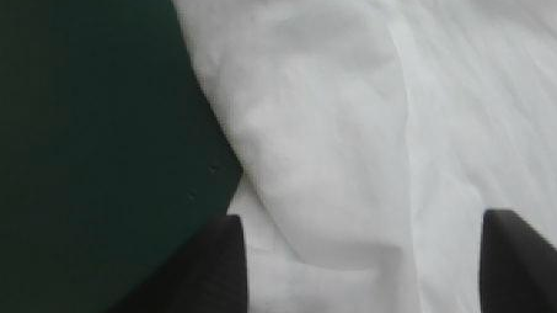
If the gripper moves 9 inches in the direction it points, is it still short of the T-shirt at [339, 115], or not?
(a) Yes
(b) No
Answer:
b
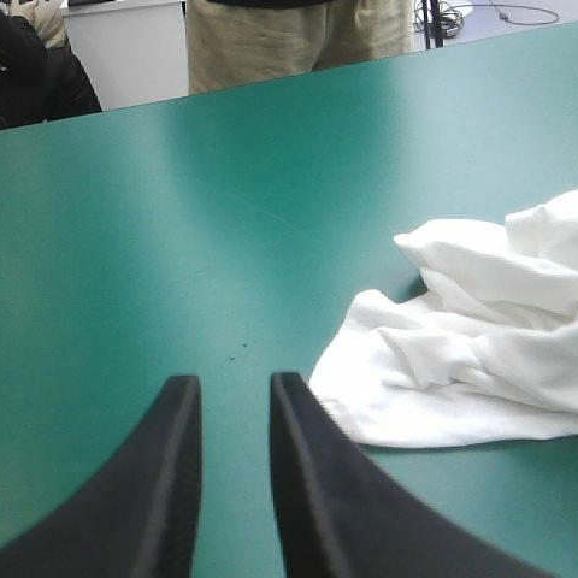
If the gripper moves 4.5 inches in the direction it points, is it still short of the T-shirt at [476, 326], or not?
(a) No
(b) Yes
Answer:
b
